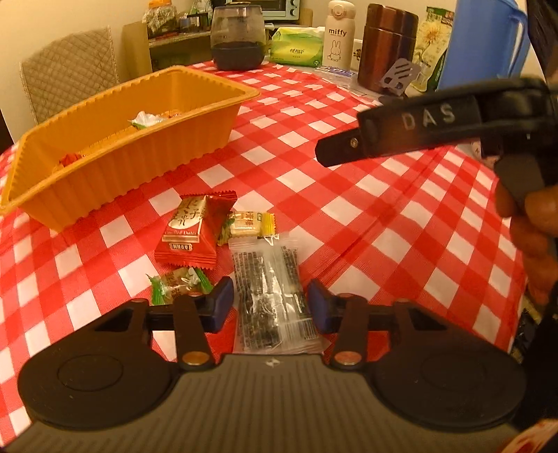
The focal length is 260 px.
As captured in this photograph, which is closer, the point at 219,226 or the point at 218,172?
the point at 219,226

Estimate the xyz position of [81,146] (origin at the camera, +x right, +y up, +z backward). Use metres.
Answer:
(-0.271, 0.104, -0.285)

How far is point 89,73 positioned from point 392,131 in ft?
3.85

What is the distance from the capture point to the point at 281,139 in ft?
0.98

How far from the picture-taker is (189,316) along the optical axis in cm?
8.2

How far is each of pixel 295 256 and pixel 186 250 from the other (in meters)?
0.07

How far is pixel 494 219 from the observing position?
0.722 ft

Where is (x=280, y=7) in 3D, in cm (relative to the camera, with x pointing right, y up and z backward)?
(4.3, 111.9, -102.5)

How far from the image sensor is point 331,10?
1.318 ft

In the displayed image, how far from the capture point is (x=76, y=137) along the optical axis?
0.27 m

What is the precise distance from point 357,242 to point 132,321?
0.17 meters

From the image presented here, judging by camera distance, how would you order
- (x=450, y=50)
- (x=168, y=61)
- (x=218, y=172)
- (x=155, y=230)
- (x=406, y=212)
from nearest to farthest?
(x=155, y=230), (x=406, y=212), (x=218, y=172), (x=450, y=50), (x=168, y=61)

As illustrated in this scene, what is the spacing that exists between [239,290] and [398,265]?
12.0 centimetres

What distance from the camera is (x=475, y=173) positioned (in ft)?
0.91

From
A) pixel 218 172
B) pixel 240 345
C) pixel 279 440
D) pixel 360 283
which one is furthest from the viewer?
pixel 218 172

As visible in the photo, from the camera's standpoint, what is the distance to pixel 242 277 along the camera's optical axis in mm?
151

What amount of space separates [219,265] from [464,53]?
47.9cm

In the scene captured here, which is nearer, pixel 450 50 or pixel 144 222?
pixel 144 222

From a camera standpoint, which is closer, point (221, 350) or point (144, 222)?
point (221, 350)

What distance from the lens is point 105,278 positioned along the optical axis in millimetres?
165

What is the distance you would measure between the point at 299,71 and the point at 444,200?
1.335 feet

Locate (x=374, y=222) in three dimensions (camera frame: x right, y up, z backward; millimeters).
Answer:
(88, -2, -211)

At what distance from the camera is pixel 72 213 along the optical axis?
188mm
